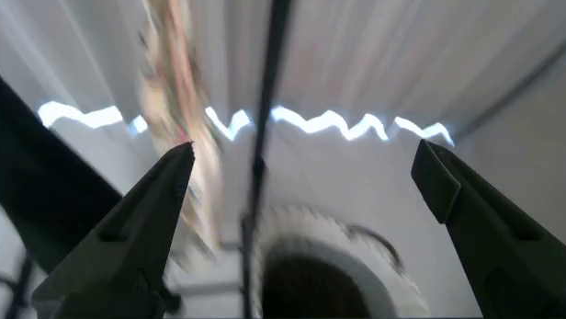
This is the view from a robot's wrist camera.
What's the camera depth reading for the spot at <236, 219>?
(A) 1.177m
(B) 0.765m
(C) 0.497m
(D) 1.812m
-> (A)
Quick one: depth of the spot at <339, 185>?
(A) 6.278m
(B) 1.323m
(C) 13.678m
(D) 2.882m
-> (B)
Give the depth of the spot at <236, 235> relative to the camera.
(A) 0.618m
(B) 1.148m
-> (B)
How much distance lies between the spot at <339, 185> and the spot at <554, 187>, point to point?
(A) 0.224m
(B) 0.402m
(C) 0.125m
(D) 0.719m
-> (D)
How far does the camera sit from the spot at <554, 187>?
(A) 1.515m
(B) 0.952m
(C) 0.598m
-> (B)
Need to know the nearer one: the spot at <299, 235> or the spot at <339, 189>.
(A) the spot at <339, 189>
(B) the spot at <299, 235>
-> (B)
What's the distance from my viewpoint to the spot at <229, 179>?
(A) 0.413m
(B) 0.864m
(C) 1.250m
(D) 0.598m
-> (C)
